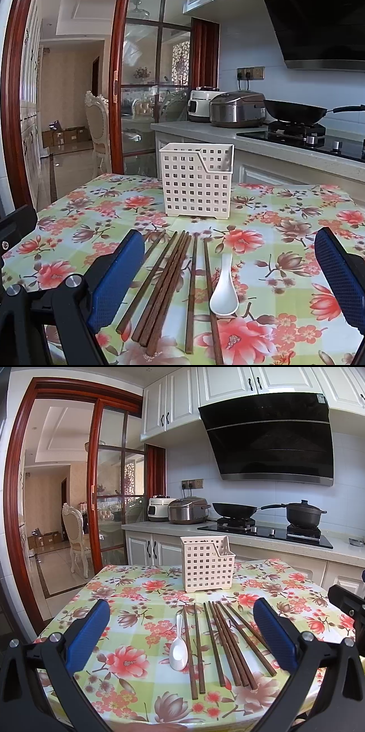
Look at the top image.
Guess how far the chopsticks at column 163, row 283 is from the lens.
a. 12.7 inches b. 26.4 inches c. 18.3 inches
a. 12.7 inches
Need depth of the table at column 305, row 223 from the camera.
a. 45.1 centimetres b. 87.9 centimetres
a. 45.1 centimetres
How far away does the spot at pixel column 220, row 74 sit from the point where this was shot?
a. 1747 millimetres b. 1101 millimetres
a. 1747 millimetres
